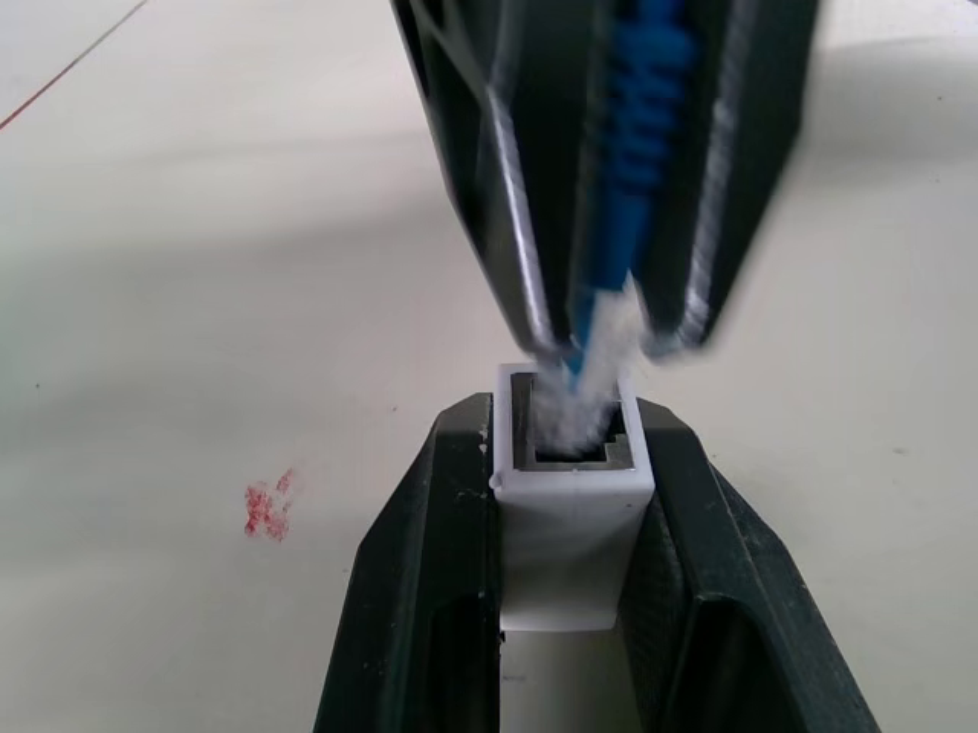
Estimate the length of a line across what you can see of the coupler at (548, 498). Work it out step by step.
Real size ≈ 1.8 cm
Edge pixels: (495, 496), (647, 504)
Size in pixels = √((647 − 495)² + (504 − 496)²) = 152 px
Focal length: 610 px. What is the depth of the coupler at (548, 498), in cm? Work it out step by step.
Distance from the camera = focal length × real size / size in pixels = 610 × 1.8 / 152 = 7.2 cm
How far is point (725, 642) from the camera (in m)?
0.060
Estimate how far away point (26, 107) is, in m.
0.239
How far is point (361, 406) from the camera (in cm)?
12.0
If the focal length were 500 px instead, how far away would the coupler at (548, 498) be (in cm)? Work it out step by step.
Distance from the camera = focal length × real size / size in pixels = 500 × 1.8 / 152 = 5.9 cm
